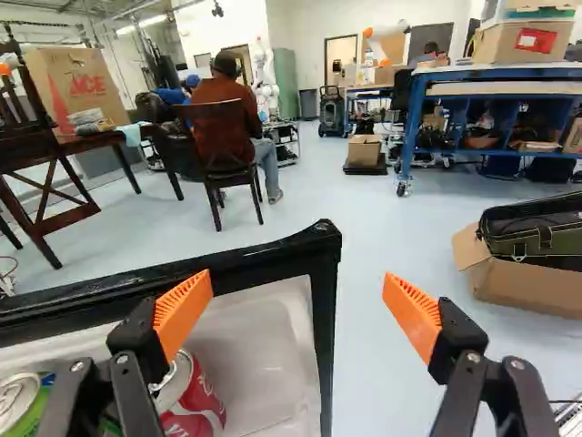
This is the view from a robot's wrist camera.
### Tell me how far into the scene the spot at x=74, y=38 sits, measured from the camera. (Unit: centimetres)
I'd say 389.9 cm.

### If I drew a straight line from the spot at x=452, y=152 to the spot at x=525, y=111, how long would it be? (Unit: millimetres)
roughly 660 mm

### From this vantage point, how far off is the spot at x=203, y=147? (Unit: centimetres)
It's 147.0 cm away.

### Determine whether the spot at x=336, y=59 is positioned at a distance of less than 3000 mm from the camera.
No.

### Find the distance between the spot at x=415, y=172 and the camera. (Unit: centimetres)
The camera is 255.1 cm from the spot at x=415, y=172.

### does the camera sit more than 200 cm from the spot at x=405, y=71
Yes.

